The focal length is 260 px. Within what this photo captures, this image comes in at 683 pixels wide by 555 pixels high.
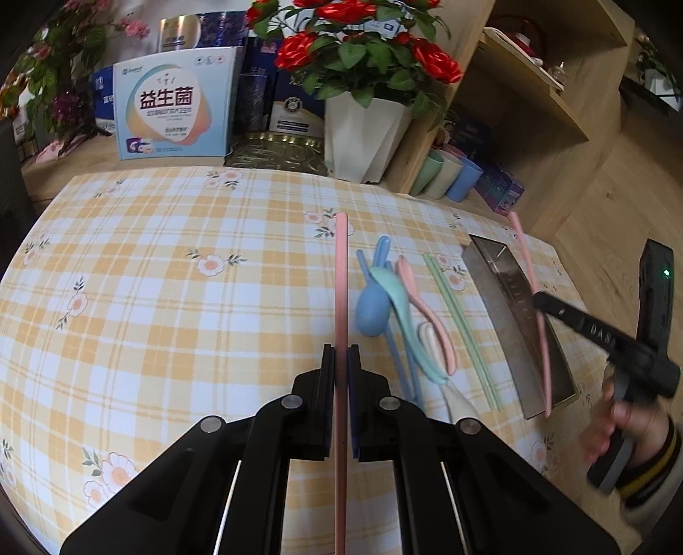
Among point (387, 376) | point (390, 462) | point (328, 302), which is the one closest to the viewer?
point (390, 462)

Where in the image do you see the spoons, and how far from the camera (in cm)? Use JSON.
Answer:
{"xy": [384, 299], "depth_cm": 25.6}

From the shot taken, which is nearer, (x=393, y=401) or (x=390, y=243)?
(x=393, y=401)

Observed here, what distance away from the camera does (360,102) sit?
0.294 meters

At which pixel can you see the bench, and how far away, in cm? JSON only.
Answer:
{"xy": [171, 299], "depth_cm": 21.5}

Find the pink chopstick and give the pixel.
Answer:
(342,278)

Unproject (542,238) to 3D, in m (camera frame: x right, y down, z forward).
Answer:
(0.599, -0.133, 0.597)

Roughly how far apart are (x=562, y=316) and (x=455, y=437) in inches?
7.80

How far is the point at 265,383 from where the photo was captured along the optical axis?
19.6 centimetres

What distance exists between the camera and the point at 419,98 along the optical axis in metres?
0.289

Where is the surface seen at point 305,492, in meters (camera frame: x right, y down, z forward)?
(-0.026, 0.153, 0.147)

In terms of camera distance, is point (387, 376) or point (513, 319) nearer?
point (387, 376)

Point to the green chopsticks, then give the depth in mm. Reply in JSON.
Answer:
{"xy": [461, 325], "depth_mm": 293}

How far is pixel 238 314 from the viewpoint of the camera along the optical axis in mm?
229

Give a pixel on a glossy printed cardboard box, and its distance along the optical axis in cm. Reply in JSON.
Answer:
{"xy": [171, 103], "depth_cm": 33.1}

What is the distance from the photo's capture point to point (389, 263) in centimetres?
32.7

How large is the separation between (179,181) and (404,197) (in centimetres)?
39.6

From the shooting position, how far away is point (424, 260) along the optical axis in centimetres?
35.5

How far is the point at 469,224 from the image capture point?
481 mm

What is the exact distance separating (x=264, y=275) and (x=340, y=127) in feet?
0.985

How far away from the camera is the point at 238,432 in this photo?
68 mm

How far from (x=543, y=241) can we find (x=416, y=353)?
63.5 centimetres

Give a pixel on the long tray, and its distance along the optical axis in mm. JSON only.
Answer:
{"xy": [508, 308], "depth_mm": 282}
